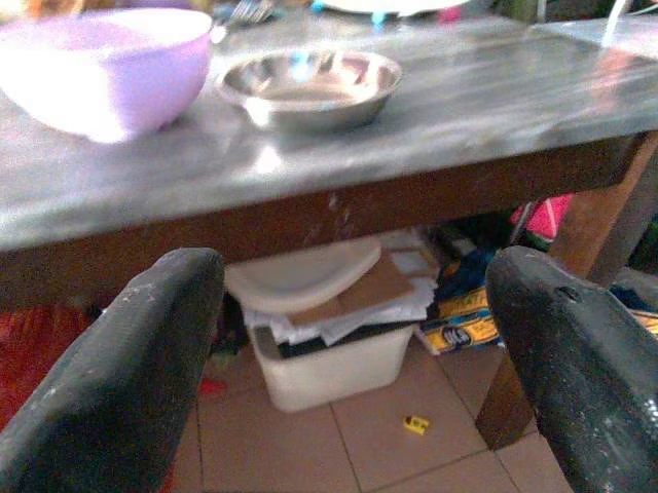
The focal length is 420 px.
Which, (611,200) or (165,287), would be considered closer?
(165,287)

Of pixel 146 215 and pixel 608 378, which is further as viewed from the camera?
pixel 146 215

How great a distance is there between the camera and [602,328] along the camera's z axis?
0.07 metres

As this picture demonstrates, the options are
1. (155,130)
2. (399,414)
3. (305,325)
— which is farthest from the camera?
(399,414)

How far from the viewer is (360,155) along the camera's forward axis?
0.931ft

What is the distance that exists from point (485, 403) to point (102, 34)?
0.84 m

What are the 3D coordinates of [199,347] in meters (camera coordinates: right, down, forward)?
(-0.027, 0.021, 0.084)

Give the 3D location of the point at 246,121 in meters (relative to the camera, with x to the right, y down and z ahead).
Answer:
(-0.067, -0.096, 0.326)

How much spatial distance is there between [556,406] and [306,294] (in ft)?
2.35

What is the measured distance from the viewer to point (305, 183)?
272 millimetres

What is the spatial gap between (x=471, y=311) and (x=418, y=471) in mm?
336

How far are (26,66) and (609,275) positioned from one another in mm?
620

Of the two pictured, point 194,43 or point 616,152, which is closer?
point 194,43

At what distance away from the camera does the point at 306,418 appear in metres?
0.90

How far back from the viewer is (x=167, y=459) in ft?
0.23

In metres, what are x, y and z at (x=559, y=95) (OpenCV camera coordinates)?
(0.202, -0.132, 0.366)

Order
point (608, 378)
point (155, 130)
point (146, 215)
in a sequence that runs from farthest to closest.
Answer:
point (155, 130) → point (146, 215) → point (608, 378)

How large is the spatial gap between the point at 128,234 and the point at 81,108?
0.09 metres

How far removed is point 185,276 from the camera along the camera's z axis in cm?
8.0

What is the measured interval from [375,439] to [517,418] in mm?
283

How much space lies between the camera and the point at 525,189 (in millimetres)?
398

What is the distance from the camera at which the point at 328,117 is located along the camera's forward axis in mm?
286

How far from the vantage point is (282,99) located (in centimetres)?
34.1
